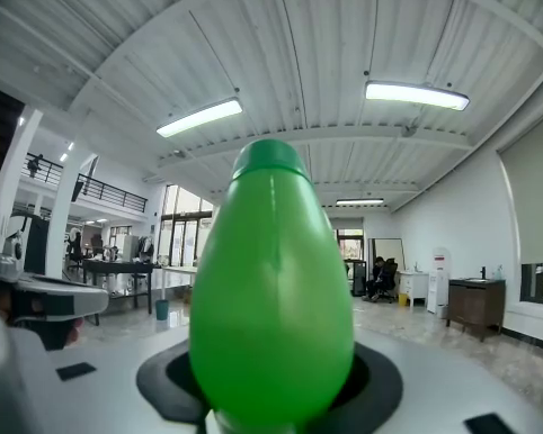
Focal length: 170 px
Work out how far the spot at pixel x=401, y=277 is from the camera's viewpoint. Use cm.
~368 centimeters
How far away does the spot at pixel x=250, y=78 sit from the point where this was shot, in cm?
~165 centimeters
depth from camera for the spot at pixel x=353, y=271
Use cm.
~480 centimeters
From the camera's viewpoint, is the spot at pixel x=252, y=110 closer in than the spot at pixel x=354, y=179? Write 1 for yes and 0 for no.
1
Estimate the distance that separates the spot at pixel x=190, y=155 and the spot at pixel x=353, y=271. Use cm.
~521 centimeters
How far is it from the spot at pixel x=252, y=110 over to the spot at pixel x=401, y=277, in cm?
~497 centimeters
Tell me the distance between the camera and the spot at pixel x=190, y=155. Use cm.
~276 centimeters
